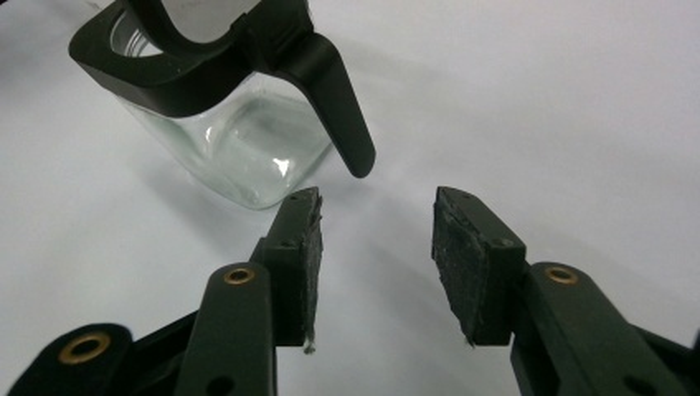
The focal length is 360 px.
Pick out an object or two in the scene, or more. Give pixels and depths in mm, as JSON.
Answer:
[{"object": "jar", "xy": [240, 157], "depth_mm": 194}]

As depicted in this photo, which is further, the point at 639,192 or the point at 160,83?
the point at 639,192

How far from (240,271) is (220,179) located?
0.422ft

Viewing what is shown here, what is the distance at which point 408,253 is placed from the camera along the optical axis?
147 millimetres

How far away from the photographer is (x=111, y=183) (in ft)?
0.677

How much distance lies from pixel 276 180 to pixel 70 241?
0.383 ft

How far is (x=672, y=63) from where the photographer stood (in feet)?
0.557

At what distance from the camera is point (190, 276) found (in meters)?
0.162

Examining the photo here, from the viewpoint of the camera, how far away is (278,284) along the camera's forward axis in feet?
0.239

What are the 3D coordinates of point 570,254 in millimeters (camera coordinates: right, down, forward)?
(83, 21, 133)

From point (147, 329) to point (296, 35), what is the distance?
5.30 inches

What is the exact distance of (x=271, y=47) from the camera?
105 mm

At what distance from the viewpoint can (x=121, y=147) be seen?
8.76 inches

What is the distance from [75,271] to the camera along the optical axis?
0.178 meters

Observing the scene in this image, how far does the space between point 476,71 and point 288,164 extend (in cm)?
11.3

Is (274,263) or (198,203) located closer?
(274,263)

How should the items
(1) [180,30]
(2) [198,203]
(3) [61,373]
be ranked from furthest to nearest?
(2) [198,203]
(1) [180,30]
(3) [61,373]

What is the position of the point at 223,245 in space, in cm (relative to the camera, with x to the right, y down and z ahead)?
(-5.9, 2.2, 16.8)
